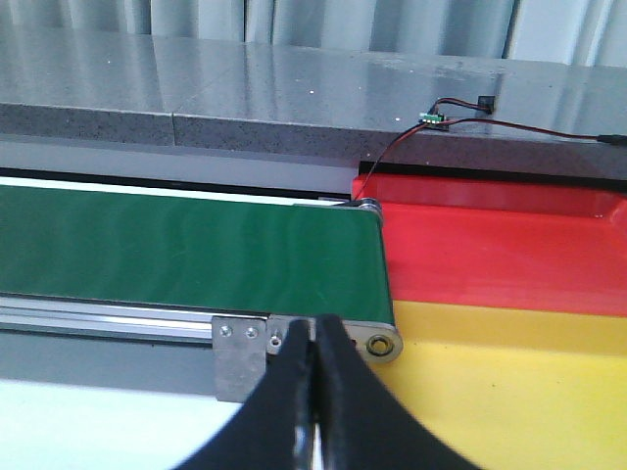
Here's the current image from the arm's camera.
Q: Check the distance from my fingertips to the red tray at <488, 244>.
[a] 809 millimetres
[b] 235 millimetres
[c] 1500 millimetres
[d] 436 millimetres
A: d
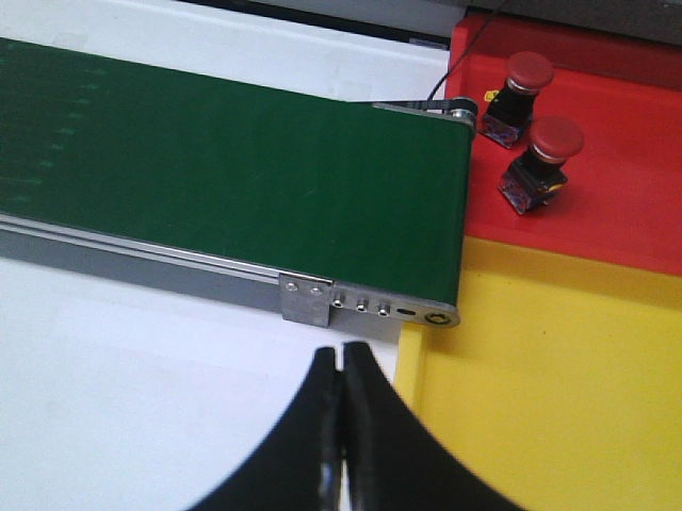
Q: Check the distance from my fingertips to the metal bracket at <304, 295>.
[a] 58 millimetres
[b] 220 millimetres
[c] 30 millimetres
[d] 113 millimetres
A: b
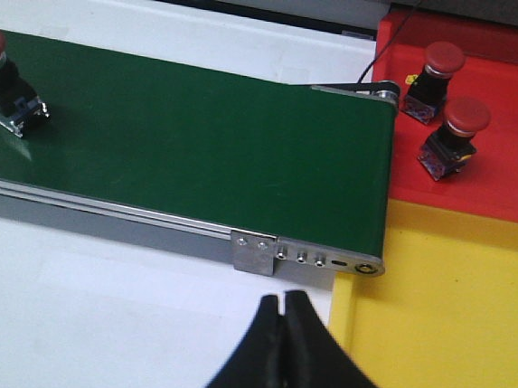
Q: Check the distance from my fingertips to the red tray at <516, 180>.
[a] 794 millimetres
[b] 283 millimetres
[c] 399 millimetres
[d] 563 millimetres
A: c
